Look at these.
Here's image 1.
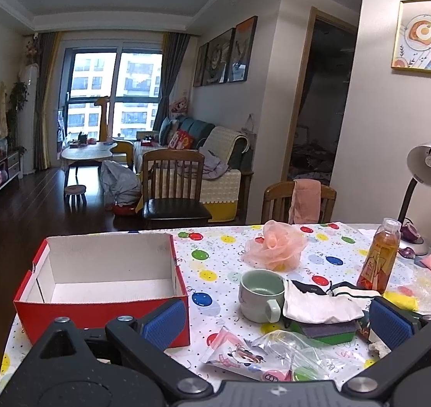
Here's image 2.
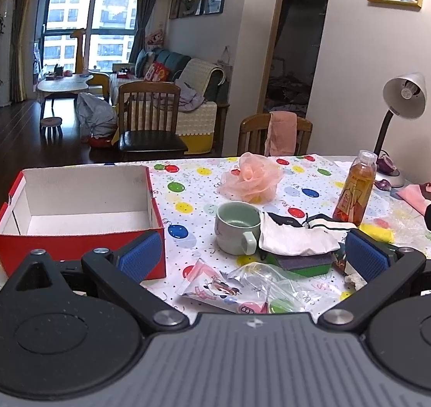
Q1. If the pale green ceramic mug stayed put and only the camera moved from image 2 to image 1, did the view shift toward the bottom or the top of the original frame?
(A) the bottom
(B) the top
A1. B

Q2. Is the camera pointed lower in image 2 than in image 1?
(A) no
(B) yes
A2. B

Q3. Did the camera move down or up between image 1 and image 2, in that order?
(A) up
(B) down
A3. B

